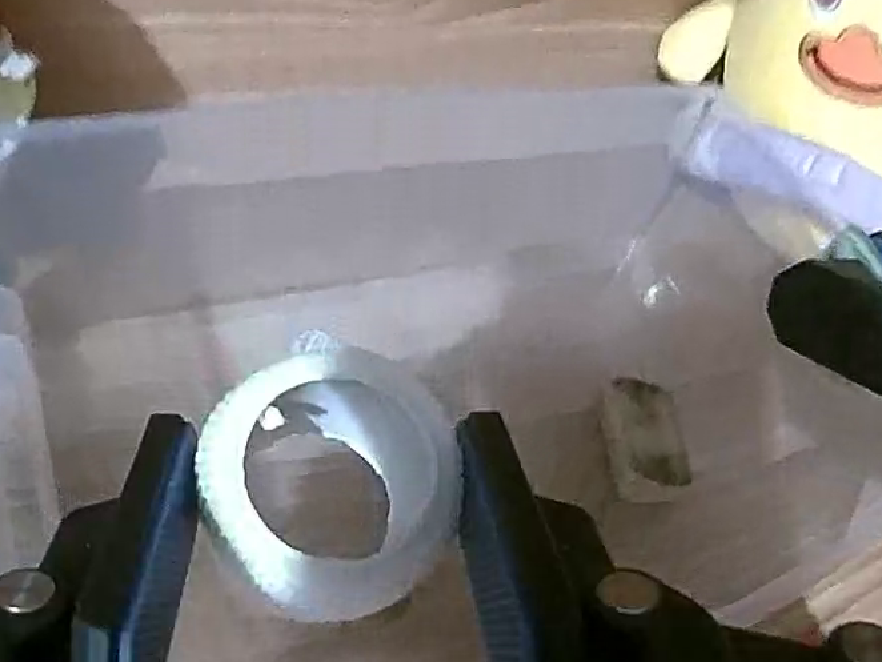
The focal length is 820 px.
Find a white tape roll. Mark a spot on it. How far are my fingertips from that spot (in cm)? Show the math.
Where the fingertips would meet: pixel (326, 446), depth ≈ 13.1 cm
White tape roll: pixel (363, 401), depth ≈ 12.0 cm
Forward = object depth - fingertip depth = 12.0 - 13.1 = -1.1 cm
Right of the fingertips ≈ 0.5 cm
Down from the fingertips ≈ -1.0 cm
Straight-line distance = sqrt(forward^2 + right^2 + down^2) = sqrt((-1.1)^2 + 0.5^2 + (-1.0)^2) = 1.6 cm
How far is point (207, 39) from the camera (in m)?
0.30
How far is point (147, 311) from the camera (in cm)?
24.8
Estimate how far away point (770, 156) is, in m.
0.27
